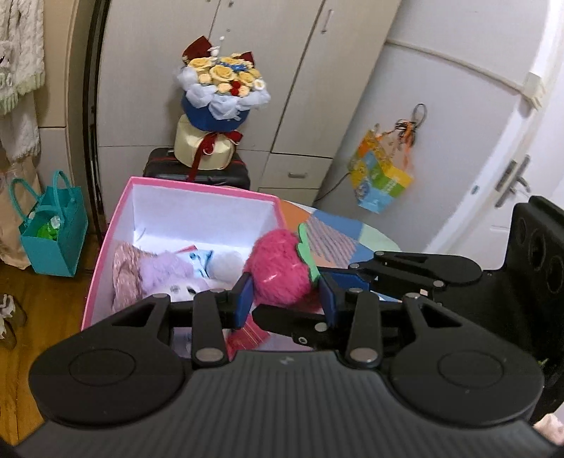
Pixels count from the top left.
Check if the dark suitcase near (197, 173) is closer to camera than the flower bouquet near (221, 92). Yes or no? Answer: no
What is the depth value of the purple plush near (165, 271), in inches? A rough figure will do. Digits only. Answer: 10
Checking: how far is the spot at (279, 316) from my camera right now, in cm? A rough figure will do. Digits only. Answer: 13
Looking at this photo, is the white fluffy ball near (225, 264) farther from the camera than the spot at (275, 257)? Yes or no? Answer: yes
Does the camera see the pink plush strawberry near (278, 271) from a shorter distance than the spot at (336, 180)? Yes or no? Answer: yes
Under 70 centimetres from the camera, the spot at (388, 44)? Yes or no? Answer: no
